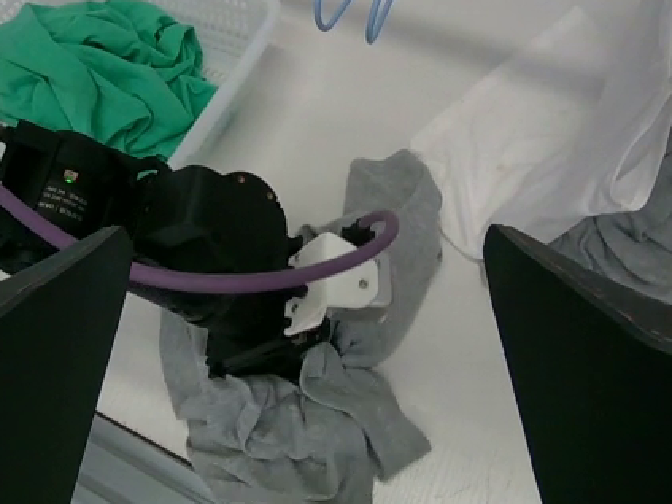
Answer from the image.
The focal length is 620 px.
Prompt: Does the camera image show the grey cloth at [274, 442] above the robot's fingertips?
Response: no

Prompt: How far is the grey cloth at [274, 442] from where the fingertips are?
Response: 36.5 cm

